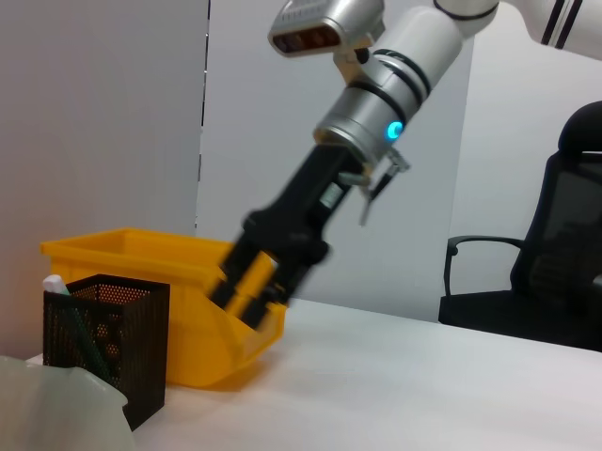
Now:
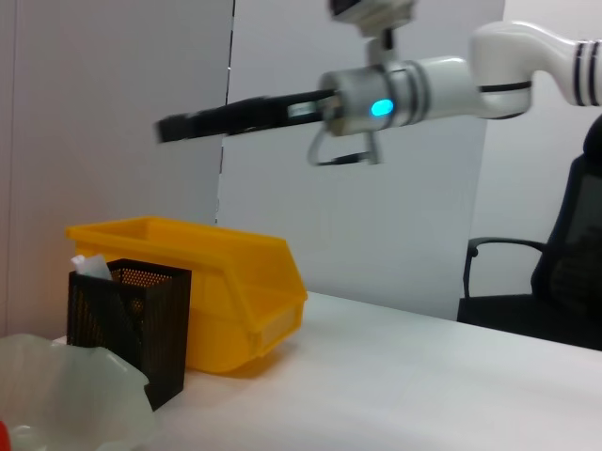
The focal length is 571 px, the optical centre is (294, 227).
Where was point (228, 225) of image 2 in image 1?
[207, 233]
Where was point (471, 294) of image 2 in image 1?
[452, 292]
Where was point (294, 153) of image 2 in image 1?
[273, 159]
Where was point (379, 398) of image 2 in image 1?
[363, 406]
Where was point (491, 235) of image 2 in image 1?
[470, 233]
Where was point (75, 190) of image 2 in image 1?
[49, 203]
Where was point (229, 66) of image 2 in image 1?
[205, 69]
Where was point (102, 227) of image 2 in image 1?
[78, 241]
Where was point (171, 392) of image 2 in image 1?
[151, 409]
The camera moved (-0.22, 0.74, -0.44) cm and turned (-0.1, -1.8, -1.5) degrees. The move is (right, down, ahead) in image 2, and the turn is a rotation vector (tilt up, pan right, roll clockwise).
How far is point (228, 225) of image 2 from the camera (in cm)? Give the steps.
Same point in image 1: (207, 233)
Lens distortion: small
Corrected for the turn = (207, 233) rotated by (0.1, 1.8, 1.5) degrees = (225, 230)
Disparity in y = 230 - 225 = 5 px, too small to triangulate
Depth: about 93.5 cm
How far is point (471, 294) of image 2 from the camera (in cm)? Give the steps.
Same point in image 1: (452, 292)
Lens distortion: small
Corrected for the turn = (452, 292) rotated by (0.1, 1.8, 1.5) degrees = (470, 296)
Disparity in y = 296 - 294 = 2 px, too small to triangulate
Depth: about 248.0 cm
